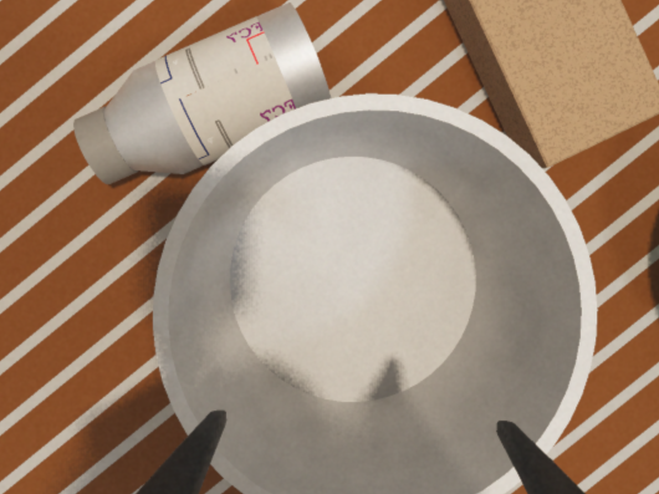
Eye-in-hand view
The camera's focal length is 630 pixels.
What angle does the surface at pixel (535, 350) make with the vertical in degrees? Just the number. 2
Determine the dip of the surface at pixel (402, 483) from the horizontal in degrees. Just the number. 89
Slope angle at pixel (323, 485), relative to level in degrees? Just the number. 89
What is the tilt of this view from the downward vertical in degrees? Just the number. 4
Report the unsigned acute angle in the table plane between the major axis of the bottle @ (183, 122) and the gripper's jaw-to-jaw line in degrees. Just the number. 25
